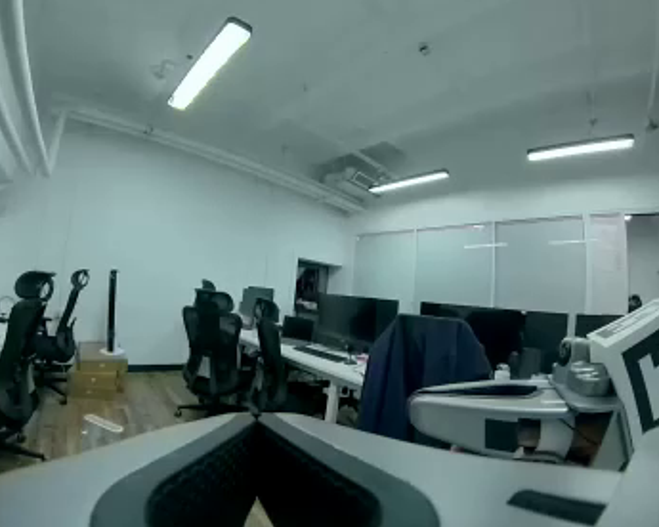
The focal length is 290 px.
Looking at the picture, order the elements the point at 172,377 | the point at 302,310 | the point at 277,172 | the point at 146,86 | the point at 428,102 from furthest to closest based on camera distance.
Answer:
1. the point at 302,310
2. the point at 277,172
3. the point at 428,102
4. the point at 172,377
5. the point at 146,86

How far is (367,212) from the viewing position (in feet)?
17.716

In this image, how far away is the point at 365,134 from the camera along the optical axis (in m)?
4.073

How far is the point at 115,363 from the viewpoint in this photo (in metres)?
2.076

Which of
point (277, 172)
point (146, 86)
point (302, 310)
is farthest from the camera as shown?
point (302, 310)

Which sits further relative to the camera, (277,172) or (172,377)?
(277,172)

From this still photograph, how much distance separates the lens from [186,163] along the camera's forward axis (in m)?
3.229

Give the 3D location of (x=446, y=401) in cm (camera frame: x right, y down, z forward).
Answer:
(7.5, 8.5, 17.0)

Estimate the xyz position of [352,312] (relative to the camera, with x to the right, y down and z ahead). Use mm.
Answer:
(185, 381, 2269)

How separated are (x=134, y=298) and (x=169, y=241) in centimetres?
80.5

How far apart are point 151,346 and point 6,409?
2284 mm

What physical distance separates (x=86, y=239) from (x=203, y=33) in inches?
93.69

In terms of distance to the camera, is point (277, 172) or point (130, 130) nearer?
point (130, 130)

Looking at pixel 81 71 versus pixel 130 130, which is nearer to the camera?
pixel 81 71

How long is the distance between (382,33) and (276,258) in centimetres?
315.4

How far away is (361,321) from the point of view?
2203 mm

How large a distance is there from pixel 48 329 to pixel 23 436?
4.238 ft

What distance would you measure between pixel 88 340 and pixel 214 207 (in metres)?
2.275

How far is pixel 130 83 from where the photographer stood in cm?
226.1

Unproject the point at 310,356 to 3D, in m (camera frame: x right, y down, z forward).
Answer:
(-0.123, 0.670, 2.024)

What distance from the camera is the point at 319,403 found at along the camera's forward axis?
72.63 inches

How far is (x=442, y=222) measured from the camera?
14.583 feet

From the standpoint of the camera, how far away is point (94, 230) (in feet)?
7.922
